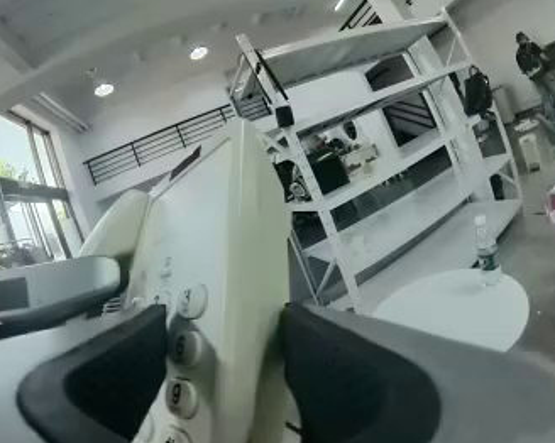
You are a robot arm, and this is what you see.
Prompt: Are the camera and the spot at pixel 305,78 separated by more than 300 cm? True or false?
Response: False

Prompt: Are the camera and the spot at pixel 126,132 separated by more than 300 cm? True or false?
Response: True

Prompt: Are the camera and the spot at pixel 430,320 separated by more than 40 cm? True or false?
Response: True

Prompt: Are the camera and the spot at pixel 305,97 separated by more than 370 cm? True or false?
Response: True

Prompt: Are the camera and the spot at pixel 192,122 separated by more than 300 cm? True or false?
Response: True

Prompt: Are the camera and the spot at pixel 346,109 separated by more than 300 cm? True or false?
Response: False

